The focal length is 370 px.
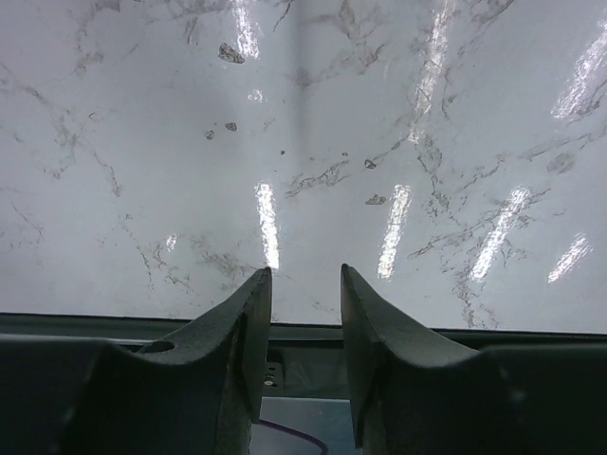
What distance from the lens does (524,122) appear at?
169 millimetres

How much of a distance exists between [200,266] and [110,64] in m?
0.14

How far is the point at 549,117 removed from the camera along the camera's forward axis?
0.546ft

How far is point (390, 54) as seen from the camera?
0.15 metres

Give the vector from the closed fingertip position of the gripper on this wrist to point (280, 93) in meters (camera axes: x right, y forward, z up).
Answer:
(-0.011, 0.014, 0.078)

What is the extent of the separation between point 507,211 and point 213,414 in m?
0.20

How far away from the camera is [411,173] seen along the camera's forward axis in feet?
0.63

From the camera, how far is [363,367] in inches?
3.37

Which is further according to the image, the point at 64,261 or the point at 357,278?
the point at 64,261

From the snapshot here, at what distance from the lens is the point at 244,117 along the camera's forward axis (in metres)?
0.17

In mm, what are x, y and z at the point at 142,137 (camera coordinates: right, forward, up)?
(-82, 182, 45)

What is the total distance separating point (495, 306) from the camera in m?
0.28

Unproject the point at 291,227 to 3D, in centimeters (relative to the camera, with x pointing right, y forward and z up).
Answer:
(-1.0, 22.5, 0.1)

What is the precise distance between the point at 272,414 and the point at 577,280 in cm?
36.7

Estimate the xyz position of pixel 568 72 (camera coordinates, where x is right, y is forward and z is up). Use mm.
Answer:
(107, 152, 65)

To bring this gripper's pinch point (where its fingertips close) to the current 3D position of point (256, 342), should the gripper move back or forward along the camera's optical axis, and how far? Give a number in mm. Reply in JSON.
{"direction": "back", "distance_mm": 45}

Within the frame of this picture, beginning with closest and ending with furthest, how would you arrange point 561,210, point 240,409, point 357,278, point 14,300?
point 240,409 → point 357,278 → point 561,210 → point 14,300

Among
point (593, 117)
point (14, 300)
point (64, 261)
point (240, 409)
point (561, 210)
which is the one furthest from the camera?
point (14, 300)

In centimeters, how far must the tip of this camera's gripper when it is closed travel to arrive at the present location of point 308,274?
11.0

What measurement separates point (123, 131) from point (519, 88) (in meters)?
0.18

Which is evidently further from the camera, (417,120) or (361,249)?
(361,249)

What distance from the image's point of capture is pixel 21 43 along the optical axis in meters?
0.15

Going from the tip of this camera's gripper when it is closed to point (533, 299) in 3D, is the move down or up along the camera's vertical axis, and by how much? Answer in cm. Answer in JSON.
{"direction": "down", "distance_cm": 3.3}

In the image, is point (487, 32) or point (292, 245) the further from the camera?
point (292, 245)

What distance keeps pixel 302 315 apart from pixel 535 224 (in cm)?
17.6

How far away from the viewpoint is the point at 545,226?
0.709 feet

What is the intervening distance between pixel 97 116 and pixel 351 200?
13.3cm
